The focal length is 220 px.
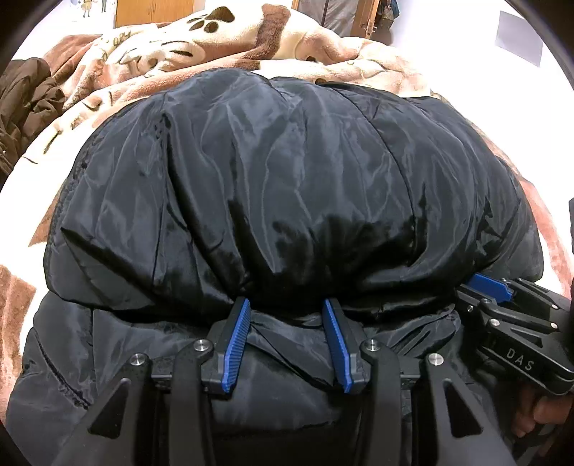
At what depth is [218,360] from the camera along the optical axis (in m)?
0.07

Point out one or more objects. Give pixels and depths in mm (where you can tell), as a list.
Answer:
- puffy black jacket (287, 186): 94 mm
- paw-print blanket (222, 54)

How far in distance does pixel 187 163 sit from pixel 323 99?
0.302 feet

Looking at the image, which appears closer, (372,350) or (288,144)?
(372,350)

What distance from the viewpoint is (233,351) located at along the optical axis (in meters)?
0.07

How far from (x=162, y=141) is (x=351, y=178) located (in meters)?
0.10

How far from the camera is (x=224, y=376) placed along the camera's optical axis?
62mm

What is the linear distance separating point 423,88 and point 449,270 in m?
0.69

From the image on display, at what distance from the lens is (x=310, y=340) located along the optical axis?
98mm

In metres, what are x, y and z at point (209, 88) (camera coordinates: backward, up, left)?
(-0.113, 0.105, 0.049)

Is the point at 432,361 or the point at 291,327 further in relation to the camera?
the point at 291,327

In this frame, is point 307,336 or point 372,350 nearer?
point 372,350

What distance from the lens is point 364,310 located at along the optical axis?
104 millimetres

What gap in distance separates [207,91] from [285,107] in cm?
5.3

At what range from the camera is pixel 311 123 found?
0.10 metres

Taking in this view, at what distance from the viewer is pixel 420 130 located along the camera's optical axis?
107 millimetres

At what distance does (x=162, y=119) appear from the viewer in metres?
0.09

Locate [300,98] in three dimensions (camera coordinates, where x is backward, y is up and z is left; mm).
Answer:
(-119, 95, -10)
